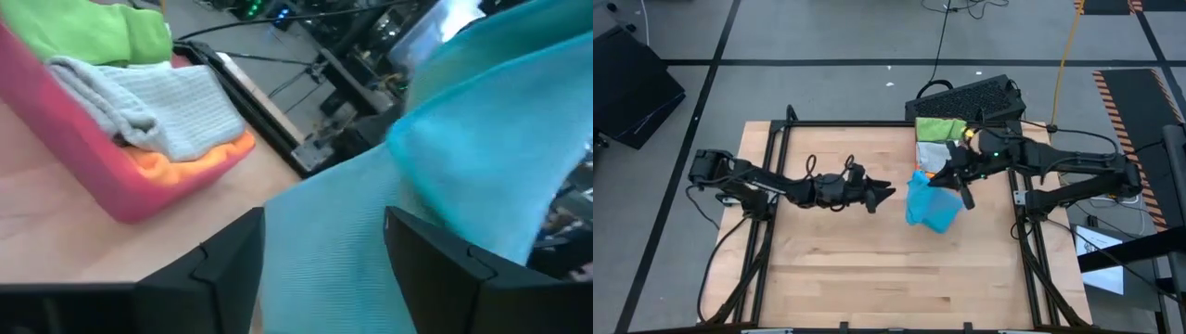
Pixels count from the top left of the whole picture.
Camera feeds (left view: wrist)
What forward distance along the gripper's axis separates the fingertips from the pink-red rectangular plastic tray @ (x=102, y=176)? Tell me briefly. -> Roughly 13.5 centimetres ahead of the tips.
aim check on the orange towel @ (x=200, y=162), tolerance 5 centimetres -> No
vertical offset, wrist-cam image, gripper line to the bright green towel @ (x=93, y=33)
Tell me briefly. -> About 8.3 centimetres up.
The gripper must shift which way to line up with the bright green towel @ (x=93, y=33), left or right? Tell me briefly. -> left
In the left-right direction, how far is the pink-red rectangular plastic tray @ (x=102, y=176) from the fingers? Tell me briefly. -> It comes to 17.5 centimetres left.
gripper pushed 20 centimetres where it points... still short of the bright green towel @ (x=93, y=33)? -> Yes
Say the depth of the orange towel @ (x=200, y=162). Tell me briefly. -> Depth: 30.4 centimetres.
